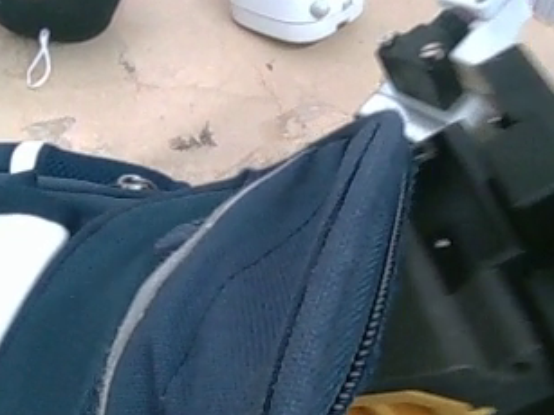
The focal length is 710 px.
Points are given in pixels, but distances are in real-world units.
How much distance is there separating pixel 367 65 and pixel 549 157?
42.8 cm

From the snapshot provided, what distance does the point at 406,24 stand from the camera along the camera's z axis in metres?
0.594

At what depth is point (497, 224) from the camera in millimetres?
133

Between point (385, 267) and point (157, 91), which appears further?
point (157, 91)

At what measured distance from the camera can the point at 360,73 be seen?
54.3cm

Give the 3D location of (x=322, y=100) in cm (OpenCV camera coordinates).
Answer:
(3.2, -7.5, 51.7)

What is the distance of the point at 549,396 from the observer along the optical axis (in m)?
0.130

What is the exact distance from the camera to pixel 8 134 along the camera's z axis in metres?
0.464

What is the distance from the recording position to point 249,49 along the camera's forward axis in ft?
1.815

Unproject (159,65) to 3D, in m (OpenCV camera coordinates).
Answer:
(-0.086, -0.102, 0.530)

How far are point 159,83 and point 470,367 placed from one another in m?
0.429

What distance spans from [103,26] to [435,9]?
0.271 metres

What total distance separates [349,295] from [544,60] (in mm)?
539

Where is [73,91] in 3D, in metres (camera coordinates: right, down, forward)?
(-0.142, -0.080, 0.501)

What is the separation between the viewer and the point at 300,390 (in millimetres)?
85

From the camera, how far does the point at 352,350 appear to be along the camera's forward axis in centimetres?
9.4

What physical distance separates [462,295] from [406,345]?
0.047 ft

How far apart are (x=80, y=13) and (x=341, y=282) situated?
0.467 meters

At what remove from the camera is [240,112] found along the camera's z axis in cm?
50.0
